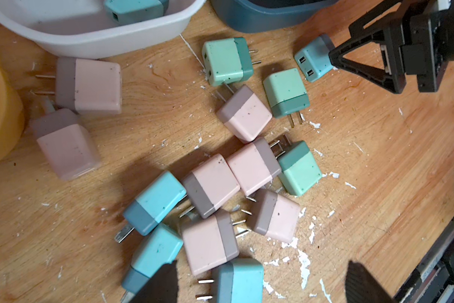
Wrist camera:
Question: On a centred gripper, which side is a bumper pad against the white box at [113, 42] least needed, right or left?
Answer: Right

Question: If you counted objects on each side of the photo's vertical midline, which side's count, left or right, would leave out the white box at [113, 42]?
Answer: Right

